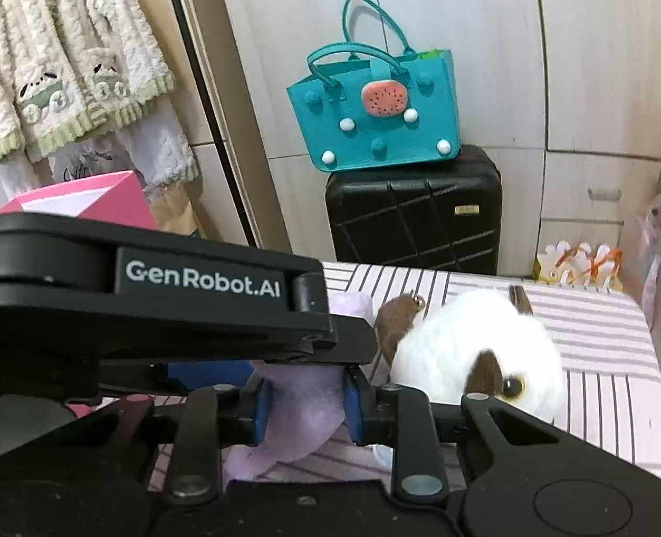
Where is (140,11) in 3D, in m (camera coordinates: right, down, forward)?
(-0.497, -0.706, 0.805)

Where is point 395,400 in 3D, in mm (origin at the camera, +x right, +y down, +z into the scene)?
(17, 34, 96)

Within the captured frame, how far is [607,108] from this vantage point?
2.245 ft

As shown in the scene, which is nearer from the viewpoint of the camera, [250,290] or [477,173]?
[250,290]

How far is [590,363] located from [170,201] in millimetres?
1119

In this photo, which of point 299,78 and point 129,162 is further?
point 129,162

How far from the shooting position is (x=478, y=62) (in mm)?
728

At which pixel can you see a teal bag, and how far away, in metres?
(374,120), 0.698 metres

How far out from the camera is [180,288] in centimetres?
6.7

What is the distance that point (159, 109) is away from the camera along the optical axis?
1.01m

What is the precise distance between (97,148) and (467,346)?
140.8 cm

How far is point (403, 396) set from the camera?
9.4cm

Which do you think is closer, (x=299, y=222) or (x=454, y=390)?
(x=454, y=390)

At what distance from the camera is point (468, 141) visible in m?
0.85

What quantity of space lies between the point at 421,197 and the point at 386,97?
0.638 ft

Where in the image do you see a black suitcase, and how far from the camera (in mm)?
(416, 214), 737 mm

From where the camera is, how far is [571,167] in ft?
2.63

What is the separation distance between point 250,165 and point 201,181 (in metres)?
0.18

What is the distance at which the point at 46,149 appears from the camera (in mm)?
718
